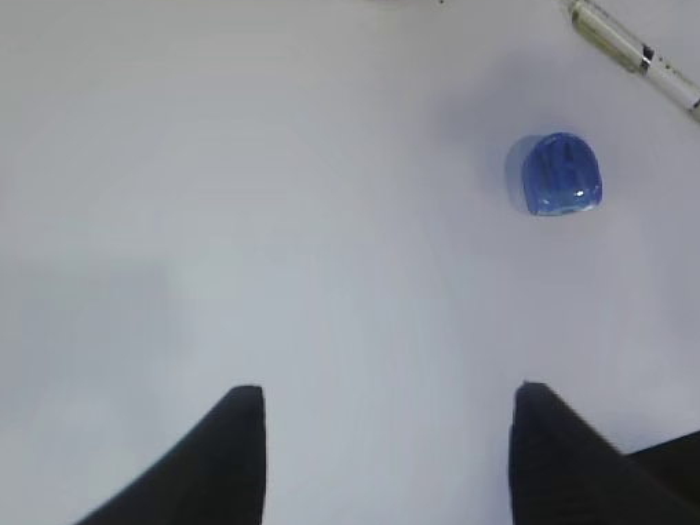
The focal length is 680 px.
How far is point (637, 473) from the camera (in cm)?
8.9
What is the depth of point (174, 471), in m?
0.087
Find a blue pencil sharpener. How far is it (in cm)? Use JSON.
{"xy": [560, 172], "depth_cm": 34.1}
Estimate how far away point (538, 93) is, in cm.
36.5
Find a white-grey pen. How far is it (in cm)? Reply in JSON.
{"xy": [590, 21], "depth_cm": 35.9}
